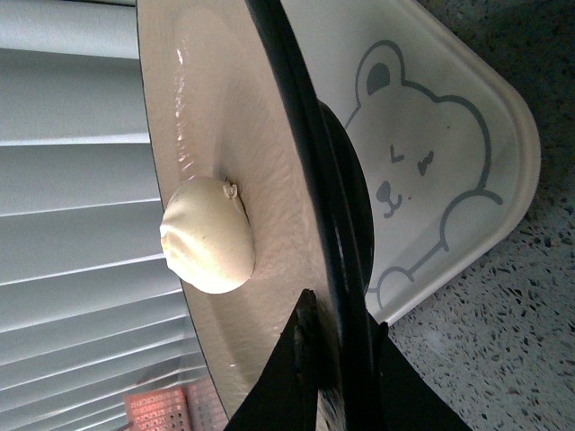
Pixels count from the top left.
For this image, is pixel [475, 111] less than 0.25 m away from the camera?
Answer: yes
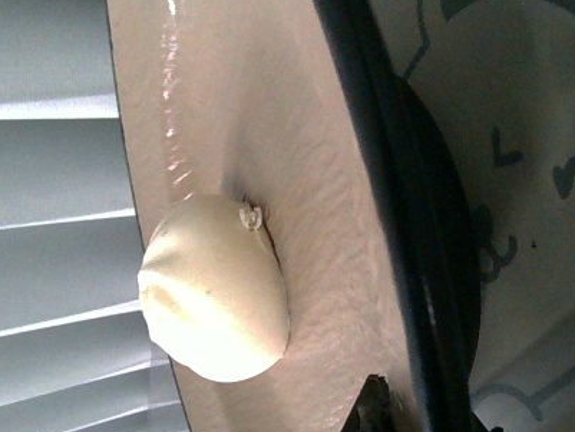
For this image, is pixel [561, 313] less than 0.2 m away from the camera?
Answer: yes
